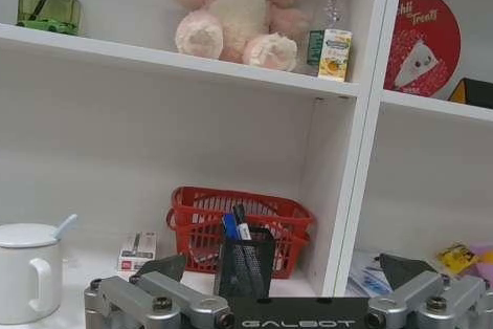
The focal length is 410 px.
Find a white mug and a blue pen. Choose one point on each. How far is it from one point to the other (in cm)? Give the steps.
White mug: at (18, 270), depth ~ 45.7 cm
Blue pen: at (231, 224), depth ~ 59.1 cm
Offset across the image ~ 23.2 cm
Depth offset = 59.1 - 45.7 = 13.4 cm
Straight-line distance = sqrt(offset across the image**2 + depth offset**2) = sqrt(23.2**2 + 13.4**2) = 26.8 cm
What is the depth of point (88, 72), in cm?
77.3
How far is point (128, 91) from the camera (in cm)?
78.8
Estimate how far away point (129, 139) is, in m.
0.802
